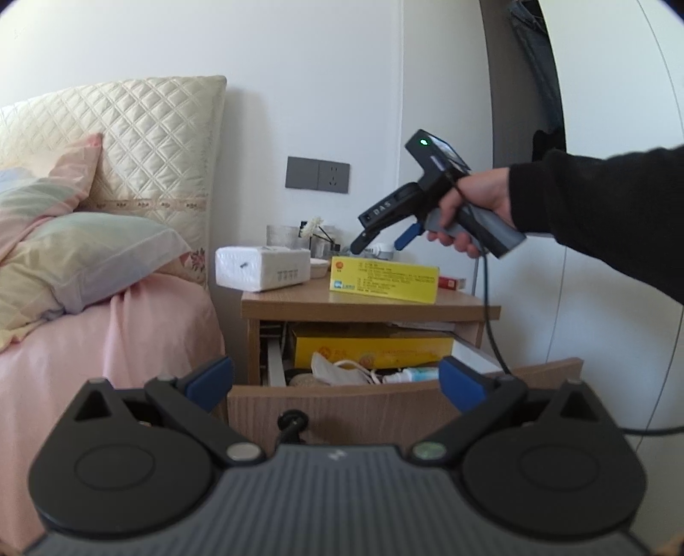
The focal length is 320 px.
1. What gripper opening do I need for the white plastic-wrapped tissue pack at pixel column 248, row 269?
I'd estimate 5.8 cm.
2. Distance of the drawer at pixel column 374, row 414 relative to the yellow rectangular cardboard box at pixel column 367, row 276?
It comes to 25.7 cm.
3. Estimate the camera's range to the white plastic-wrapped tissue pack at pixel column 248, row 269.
Maybe 41.3 cm.
